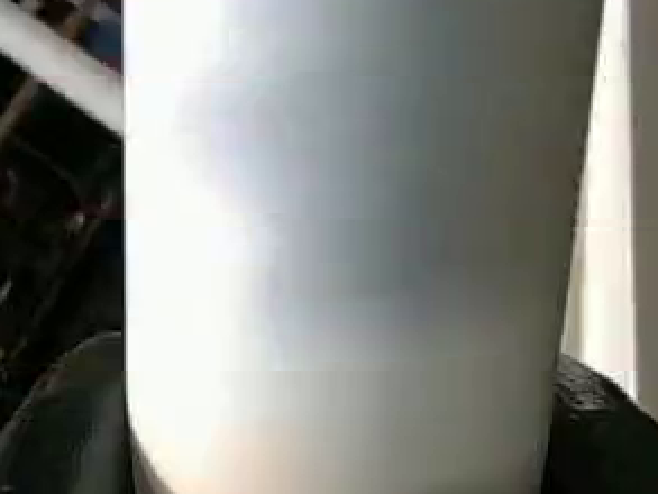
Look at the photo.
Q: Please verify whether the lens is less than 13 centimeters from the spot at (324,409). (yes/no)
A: yes
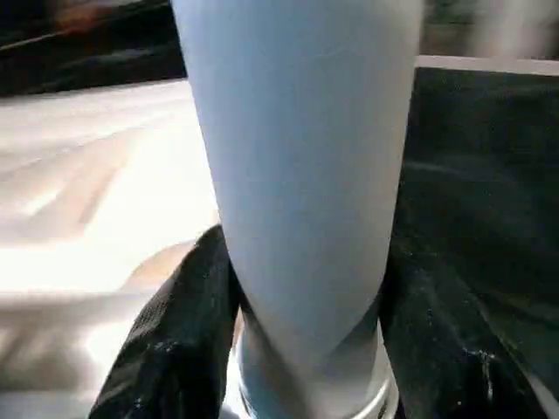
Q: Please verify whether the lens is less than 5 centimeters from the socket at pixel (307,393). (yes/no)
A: no
